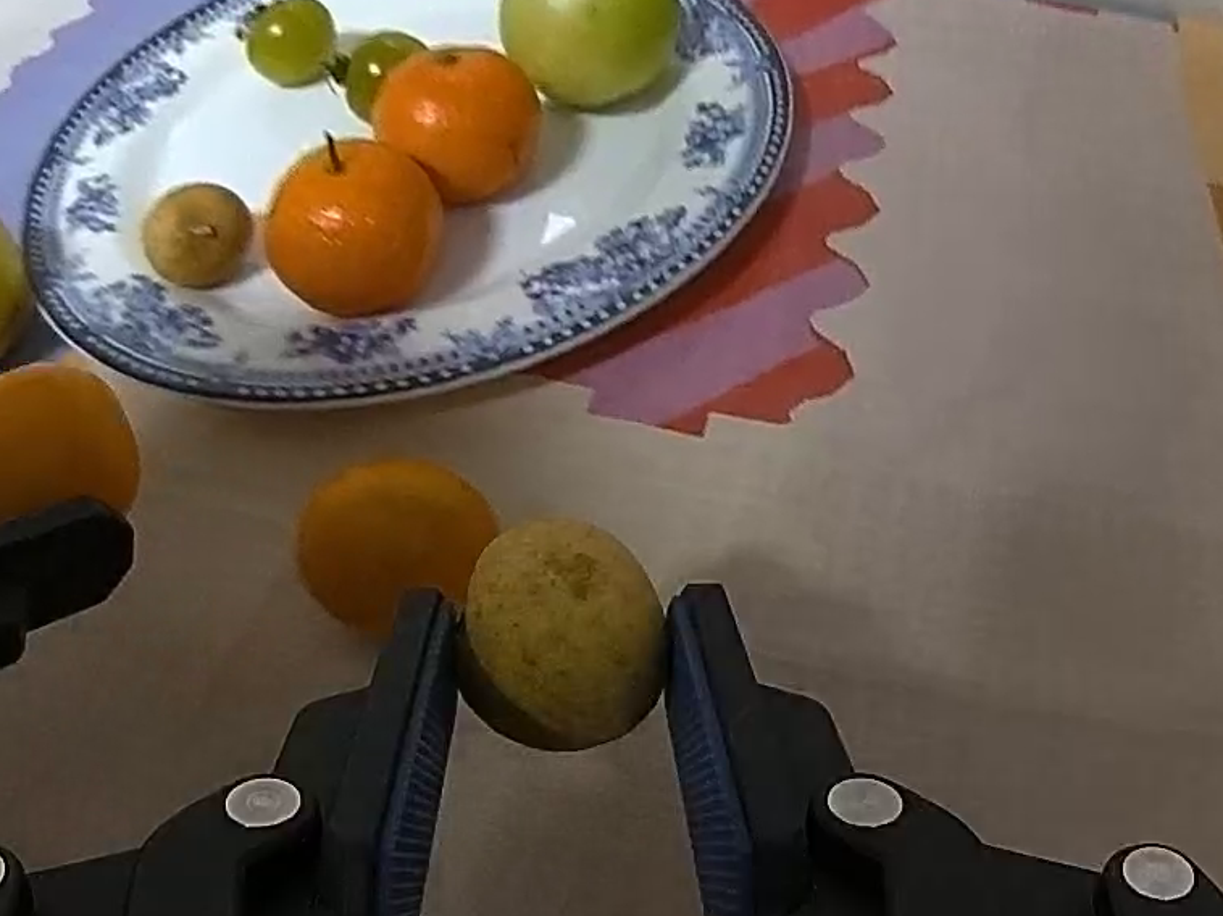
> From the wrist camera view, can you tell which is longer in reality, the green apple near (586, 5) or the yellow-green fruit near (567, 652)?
The green apple.
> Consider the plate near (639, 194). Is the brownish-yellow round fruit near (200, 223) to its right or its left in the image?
Left.
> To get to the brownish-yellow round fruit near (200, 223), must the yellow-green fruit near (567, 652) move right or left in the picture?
Left.
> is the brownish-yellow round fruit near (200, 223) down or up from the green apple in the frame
Down.
